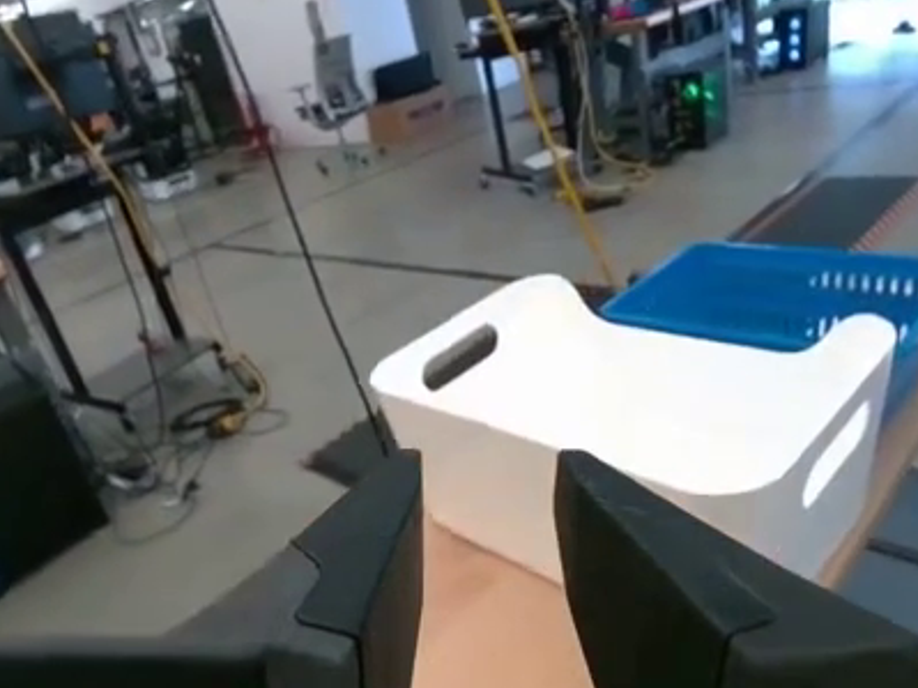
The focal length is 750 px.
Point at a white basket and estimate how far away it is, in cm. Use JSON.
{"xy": [732, 424], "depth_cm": 36.7}
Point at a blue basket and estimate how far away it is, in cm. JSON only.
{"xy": [744, 295], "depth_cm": 46.6}
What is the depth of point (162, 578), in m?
2.049
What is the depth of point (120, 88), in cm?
266.8
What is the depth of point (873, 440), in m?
0.302
